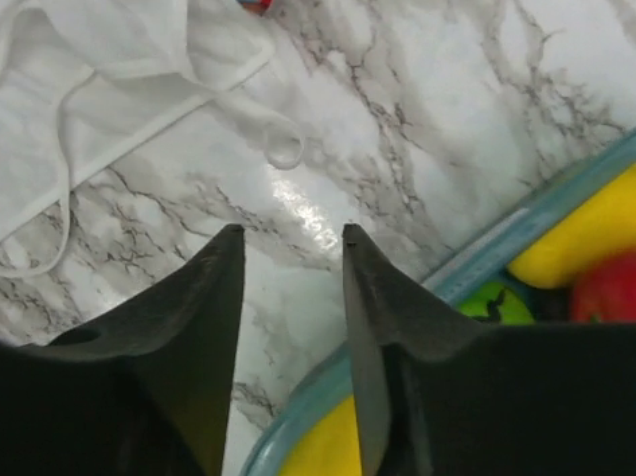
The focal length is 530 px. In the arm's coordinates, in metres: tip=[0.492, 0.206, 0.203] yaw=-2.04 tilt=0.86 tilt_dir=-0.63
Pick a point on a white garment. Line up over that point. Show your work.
White garment: at (61, 15)
Where the gripper would land: (252, 191)
Gap right in the image ≈ -0.108 m
Gap up in the image ≈ 0.103 m
Image right, in the arm's axes = (cos(yaw), sin(yaw)) = (cos(-2.04), sin(-2.04)) = (-0.452, -0.892)
Image up, in the arm's axes = (-sin(yaw), cos(yaw)) = (0.892, -0.452)
Move = gap right × image right + gap up × image up = -0.108 × (-0.452, -0.892) + 0.103 × (0.892, -0.452) = (0.141, 0.050) m
New position = tip + move = (0.492, 0.206) + (0.141, 0.050) = (0.633, 0.256) m
Length of the move = √(0.141² + 0.050²) = 0.150 m
Lined up to begin with (within 0.02 m)? 0.150 ≥ 0.02, so no
